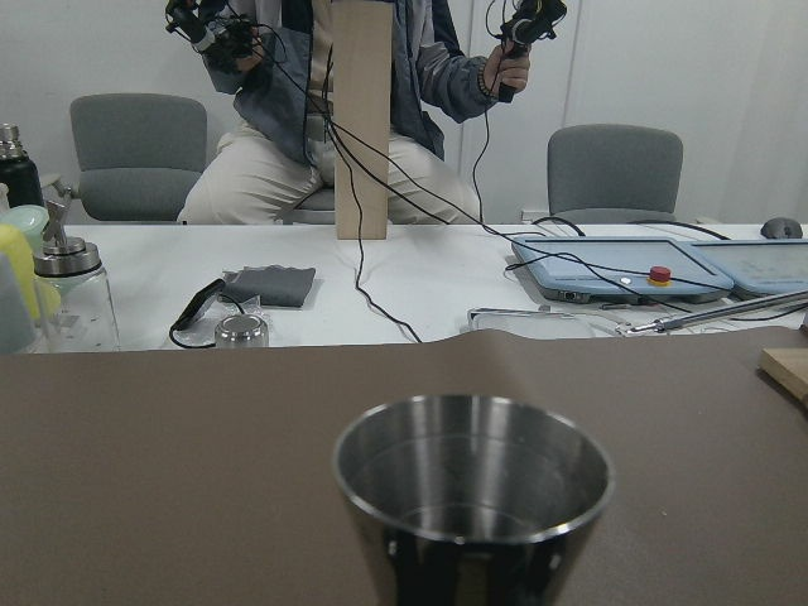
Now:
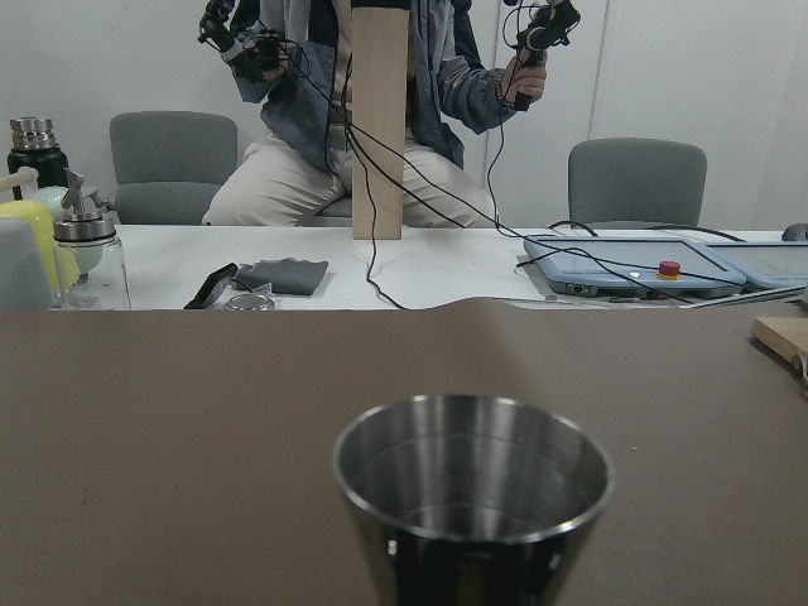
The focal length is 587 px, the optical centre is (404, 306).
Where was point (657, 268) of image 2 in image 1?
[647, 273]
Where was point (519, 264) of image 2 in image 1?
[508, 267]
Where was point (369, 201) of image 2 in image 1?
[354, 201]
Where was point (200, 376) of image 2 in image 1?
[207, 436]
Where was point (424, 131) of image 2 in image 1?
[404, 121]
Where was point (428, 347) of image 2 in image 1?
[440, 390]
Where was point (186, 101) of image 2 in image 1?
[151, 83]
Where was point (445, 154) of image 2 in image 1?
[425, 145]
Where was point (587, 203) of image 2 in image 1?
[566, 191]
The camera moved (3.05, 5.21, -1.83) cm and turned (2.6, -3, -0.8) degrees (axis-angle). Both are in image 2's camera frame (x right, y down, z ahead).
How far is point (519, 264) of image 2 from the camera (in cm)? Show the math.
Same point in image 1: (508, 267)
Lens distortion: small
Corrected for the turn = (508, 267) rotated by (-2.6, 3, 0.8) degrees = (540, 295)
Disparity in y = 295 - 264 = 31 px
Pixels from centre = 295 - 306 = -11 px
Depth = (focal length × move down - pixels from centre × move ahead) / disparity = (587 × 5.21 - (-11) × (-1.83)) / 31 = (3058.27 - 20.13) / 31 = 3038.14 / 31 = 98.0 cm
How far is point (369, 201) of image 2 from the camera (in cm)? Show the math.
Same point in image 1: (354, 201)
Lens distortion: small
Corrected for the turn = (354, 201) rotated by (-2.6, 3, 0.8) degrees = (386, 228)
Disparity in y = 228 - 201 = 27 px
Pixels from centre = 228 - 306 = -78 px
Depth = (focal length × move down - pixels from centre × move ahead) / disparity = (587 × 5.21 - (-78) × (-1.83)) / 27 = (3058.27 - 142.74) / 27 = 2915.53 / 27 = 108.0 cm
